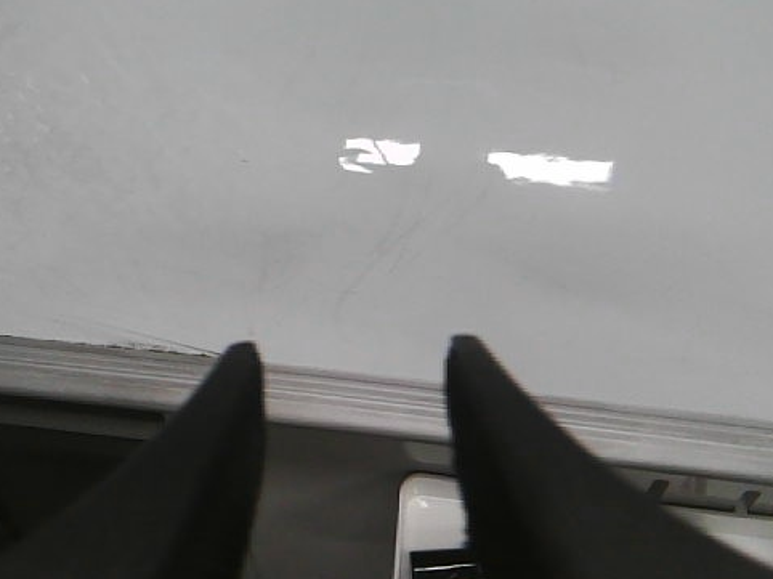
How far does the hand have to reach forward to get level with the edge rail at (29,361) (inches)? 5.5 in
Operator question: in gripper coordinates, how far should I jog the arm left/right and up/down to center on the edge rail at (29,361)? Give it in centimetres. Left: 11.2 cm, then down: 8.5 cm
